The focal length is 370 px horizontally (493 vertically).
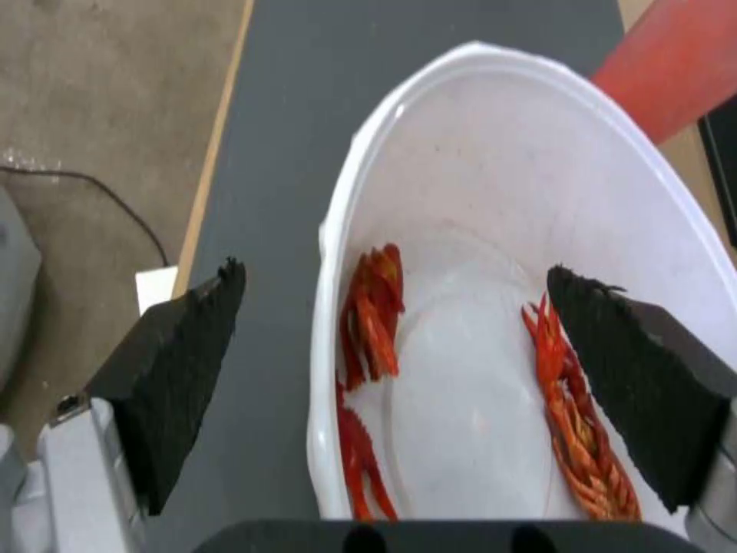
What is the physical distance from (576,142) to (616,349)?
0.132 metres

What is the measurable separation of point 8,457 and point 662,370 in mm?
127

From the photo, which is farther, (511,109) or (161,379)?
(511,109)

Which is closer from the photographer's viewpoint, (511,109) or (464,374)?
(511,109)

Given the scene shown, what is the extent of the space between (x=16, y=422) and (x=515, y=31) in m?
0.975

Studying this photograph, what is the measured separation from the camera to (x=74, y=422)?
64 mm

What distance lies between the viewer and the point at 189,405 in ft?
0.292

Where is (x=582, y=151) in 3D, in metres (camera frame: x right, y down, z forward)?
(0.115, -0.050, 0.199)

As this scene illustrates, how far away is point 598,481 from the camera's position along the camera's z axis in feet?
0.663

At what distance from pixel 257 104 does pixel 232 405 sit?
0.136 metres

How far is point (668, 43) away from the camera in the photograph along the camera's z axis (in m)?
0.232

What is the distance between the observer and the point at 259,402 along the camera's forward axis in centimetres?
17.7

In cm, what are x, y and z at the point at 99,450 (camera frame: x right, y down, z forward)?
(-4.5, 2.2, 6.2)

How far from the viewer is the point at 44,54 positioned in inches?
36.06

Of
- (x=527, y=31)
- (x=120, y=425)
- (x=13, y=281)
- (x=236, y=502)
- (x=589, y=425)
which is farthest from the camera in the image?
(x=13, y=281)

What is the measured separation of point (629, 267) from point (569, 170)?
5.4 cm

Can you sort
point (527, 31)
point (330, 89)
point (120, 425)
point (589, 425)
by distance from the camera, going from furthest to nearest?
point (527, 31), point (330, 89), point (589, 425), point (120, 425)

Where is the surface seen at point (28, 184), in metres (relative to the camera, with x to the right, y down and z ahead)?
(-0.767, -0.153, 0.827)

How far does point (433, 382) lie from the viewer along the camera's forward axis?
21.3 centimetres

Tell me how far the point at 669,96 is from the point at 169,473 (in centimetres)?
31.5

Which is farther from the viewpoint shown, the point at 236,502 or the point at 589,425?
the point at 589,425

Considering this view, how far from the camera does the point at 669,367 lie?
0.261 ft

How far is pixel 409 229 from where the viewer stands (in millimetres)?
215
